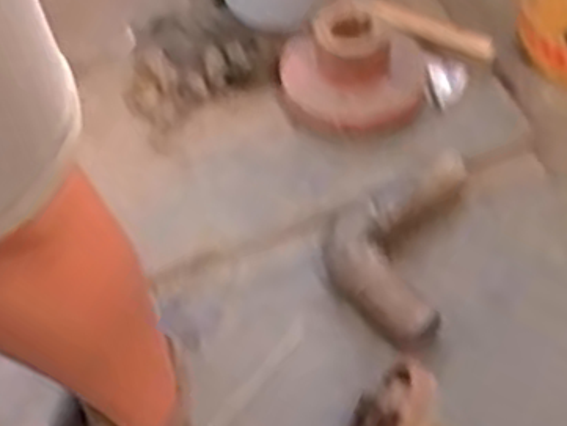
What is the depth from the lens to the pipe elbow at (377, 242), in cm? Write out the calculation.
Edges: (448, 156), (406, 353)
Physical size parallel to the image plane: about 19.4 cm
Apparent size = sqrt((448 - 406)^2 + (353 - 156)^2) = 201 px
Focal length: about 950 px
Depth = focal length * physical size / apparent size = 950 * 19.4 / 201 = 91.7 cm
